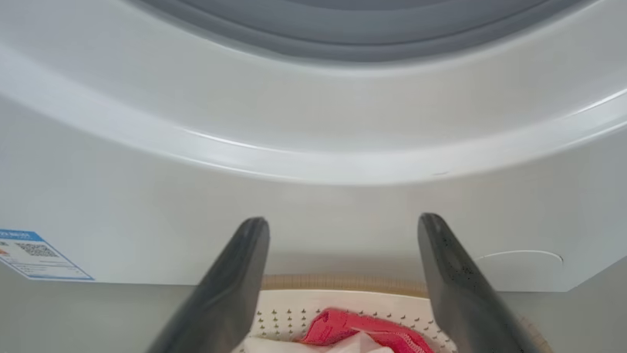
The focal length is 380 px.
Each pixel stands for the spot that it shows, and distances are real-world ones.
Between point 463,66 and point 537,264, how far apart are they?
244mm

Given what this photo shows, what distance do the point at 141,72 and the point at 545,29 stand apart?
218mm

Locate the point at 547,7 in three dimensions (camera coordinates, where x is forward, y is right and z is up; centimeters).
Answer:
(16.7, 11.2, 8.1)

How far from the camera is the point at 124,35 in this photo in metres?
0.212

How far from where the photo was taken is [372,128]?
236mm

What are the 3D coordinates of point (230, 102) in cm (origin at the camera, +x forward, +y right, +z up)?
(23.4, -4.9, 4.5)

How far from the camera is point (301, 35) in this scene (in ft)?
0.682

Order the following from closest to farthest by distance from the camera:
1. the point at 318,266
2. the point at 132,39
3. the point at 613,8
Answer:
the point at 613,8
the point at 132,39
the point at 318,266

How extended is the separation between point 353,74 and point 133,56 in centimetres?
12.3

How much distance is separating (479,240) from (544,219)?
5.3 centimetres

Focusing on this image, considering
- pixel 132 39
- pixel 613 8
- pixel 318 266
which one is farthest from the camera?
pixel 318 266

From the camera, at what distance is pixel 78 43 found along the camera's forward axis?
22.1 centimetres

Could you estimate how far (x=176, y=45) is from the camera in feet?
0.711

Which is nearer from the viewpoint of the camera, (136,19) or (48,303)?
(136,19)

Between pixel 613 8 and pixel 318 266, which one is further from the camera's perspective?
pixel 318 266

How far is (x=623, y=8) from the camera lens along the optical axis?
15.4cm

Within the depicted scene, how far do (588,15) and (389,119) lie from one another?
0.374 feet

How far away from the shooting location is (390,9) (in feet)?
0.620

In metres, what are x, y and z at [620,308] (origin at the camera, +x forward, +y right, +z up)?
(0.421, 0.389, -0.168)

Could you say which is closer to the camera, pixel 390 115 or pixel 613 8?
pixel 613 8

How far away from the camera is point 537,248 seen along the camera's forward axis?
0.312 m

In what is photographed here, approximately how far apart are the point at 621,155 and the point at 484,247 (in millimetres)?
138

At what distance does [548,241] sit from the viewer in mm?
300
